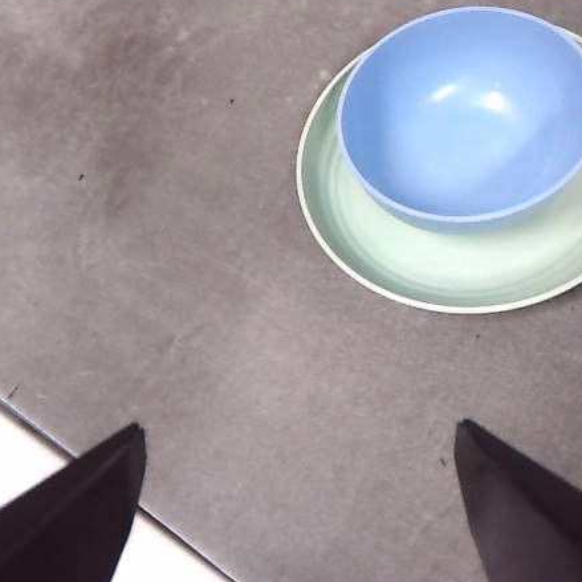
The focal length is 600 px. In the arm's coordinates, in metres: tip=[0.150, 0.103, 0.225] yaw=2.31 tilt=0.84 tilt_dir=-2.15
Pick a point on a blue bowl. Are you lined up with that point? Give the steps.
Blue bowl: pixel (469, 113)
Going straight down, the gripper lands at: (403, 521)
Gap right in the picture ≈ 0.058 m
Gap up in the picture ≈ 0.246 m
Picture right, in the arm's axes = (cos(yaw), sin(yaw)) = (cos(2.31), sin(2.31)) = (-0.674, 0.739)
Picture up, in the arm's axes = (-sin(yaw), cos(yaw)) = (-0.739, -0.674)
Move = gap right · picture right + gap up · picture up = 0.058 · (-0.674, 0.739) + 0.246 · (-0.739, -0.674) = (-0.221, -0.123) m
Goal = tip + move = (0.150, 0.103) + (-0.221, -0.123) = (-0.071, -0.020) m
Distance to move = √((-0.221)² + (-0.123)²) = 0.253 m
Lined up (within 0.02 m)? 0.253 ≥ 0.02, so no
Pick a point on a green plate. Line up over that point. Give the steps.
Green plate: pixel (523, 263)
Going straight down, the gripper lands at: (403, 521)
Gap right in the picture ≈ 0.076 m
Gap up in the picture ≈ 0.137 m
Picture right, in the arm's axes = (cos(yaw), sin(yaw)) = (cos(2.31), sin(2.31)) = (-0.674, 0.739)
Picture up, in the arm's axes = (-sin(yaw), cos(yaw)) = (-0.739, -0.674)
Move = gap right · picture right + gap up · picture up = 0.076 · (-0.674, 0.739) + 0.137 · (-0.739, -0.674) = (-0.152, -0.036) m
Goal = tip + move = (0.150, 0.103) + (-0.152, -0.036) = (-0.002, 0.067) m
Distance to move = √((-0.152)² + (-0.036)²) = 0.156 m
Already lined up (within 0.02 m)? 0.156 ≥ 0.02, so no
